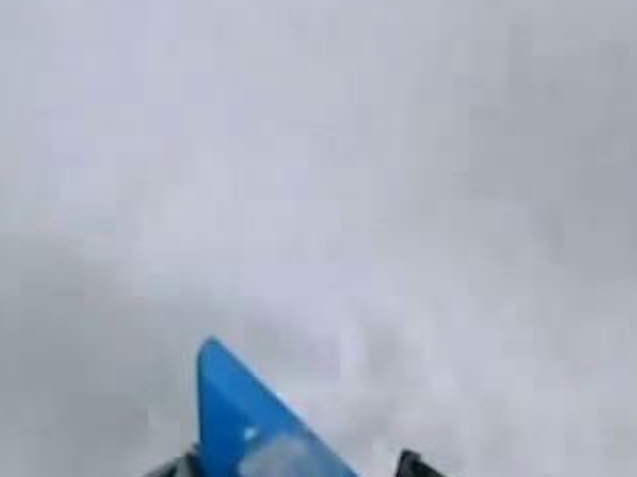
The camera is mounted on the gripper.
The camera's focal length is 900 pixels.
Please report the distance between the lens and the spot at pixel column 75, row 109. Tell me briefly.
It's roughly 129 mm from the lens.
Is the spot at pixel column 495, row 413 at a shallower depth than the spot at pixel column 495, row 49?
Nope.
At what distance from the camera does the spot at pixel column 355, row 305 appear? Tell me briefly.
Looks like 143 mm.
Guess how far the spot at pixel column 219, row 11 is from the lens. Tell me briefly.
Approximately 126 mm.
